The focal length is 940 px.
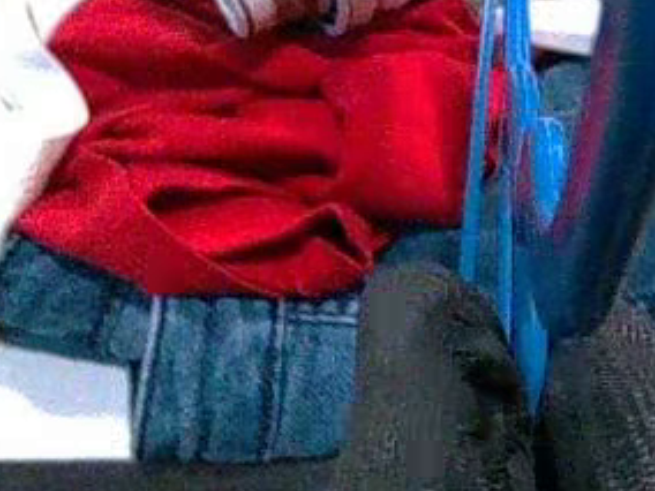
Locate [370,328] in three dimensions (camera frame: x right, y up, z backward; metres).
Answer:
(0.004, -0.007, -0.081)

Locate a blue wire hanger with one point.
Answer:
[651,5]

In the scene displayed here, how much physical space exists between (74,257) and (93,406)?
4.2 centimetres

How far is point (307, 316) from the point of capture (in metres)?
0.248

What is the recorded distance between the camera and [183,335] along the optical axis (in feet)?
0.820

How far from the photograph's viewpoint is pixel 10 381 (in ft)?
0.883

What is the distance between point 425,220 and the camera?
0.258 meters

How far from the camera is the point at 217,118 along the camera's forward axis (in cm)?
27.9

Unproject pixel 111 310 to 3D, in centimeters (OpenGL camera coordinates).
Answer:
(-6.0, -1.8, -27.2)

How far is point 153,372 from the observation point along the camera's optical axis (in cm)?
24.8

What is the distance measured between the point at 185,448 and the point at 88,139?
0.320ft

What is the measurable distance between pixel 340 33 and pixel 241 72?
0.033 m

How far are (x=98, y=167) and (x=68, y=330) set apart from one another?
4.7 centimetres

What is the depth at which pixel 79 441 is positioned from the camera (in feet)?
0.830

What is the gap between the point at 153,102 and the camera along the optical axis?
0.949 feet

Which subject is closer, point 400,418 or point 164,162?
point 400,418
